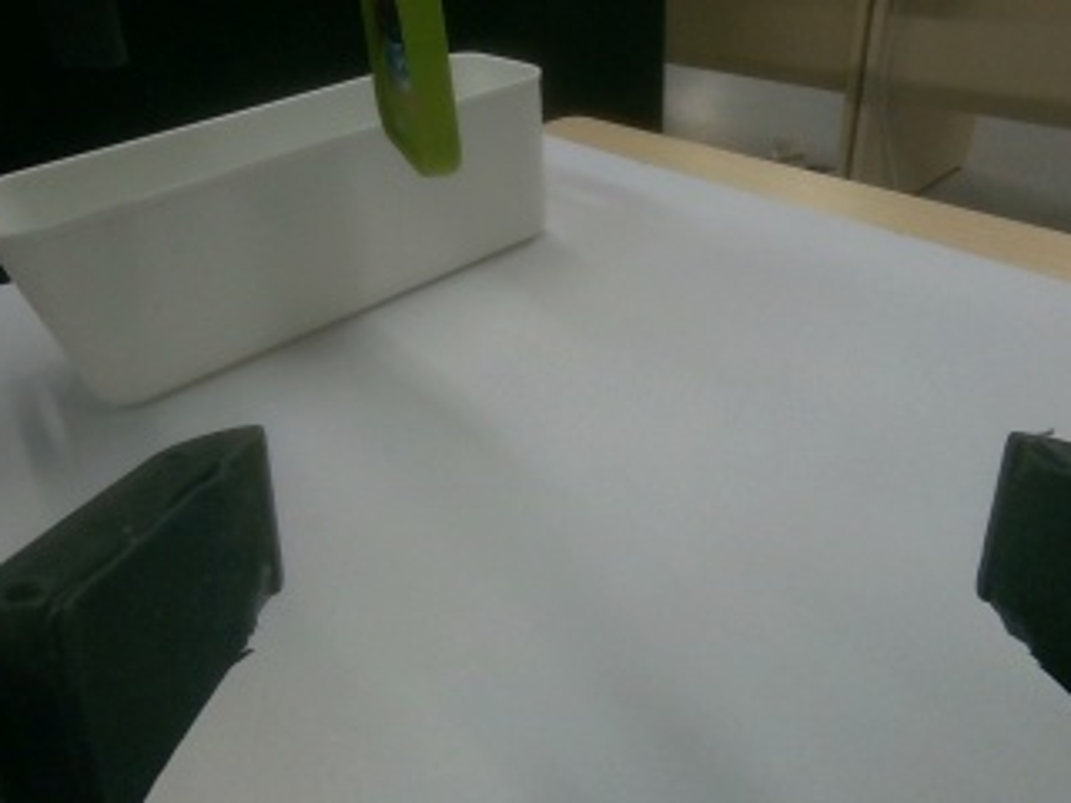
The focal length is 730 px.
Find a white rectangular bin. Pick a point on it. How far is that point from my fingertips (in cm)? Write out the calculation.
Where the fingertips would meet: at (615, 444), depth ≈ 11.2 cm
White rectangular bin: at (269, 215), depth ≈ 33.5 cm
Forward = object depth - fingertip depth = 33.5 - 11.2 = 22.3 cm
Right of the fingertips ≈ -14.2 cm
Down from the fingertips ≈ -9.3 cm
Straight-line distance = sqrt(forward^2 + right^2 + down^2) = sqrt(22.3^2 + (-14.2)^2 + (-9.3)^2) = 28.0 cm
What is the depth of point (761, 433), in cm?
28.6
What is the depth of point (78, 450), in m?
0.321
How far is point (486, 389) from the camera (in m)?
0.326
